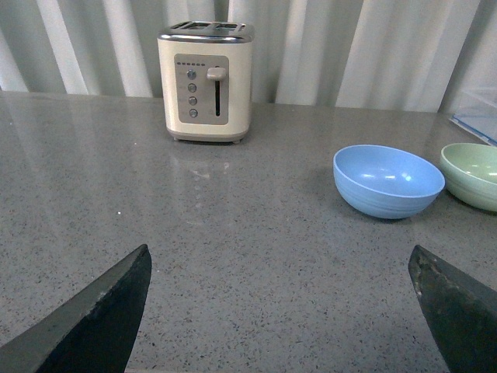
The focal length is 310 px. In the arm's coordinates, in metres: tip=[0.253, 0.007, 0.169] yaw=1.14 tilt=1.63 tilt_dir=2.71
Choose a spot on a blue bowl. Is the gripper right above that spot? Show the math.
Blue bowl: pixel (385, 182)
Going straight down, the gripper lands: below the image
Gap right in the image: about 0.190 m
Gap up in the image: about 0.314 m
Image right, in the arm's axes = (cos(yaw), sin(yaw)) = (cos(1.14), sin(1.14)) = (0.418, 0.909)
Image up, in the arm's axes = (-sin(yaw), cos(yaw)) = (-0.909, 0.418)
Move = gap right * image right + gap up * image up = 0.190 * (0.418, 0.909) + 0.314 * (-0.909, 0.418) = (-0.206, 0.304) m
Goal = tip + move = (0.253, 0.007) + (-0.206, 0.304) = (0.047, 0.311) m
Distance to move = sqrt((-0.206)^2 + 0.304^2) = 0.367 m
Lined up (within 0.02 m)? 0.367 >= 0.02, so no
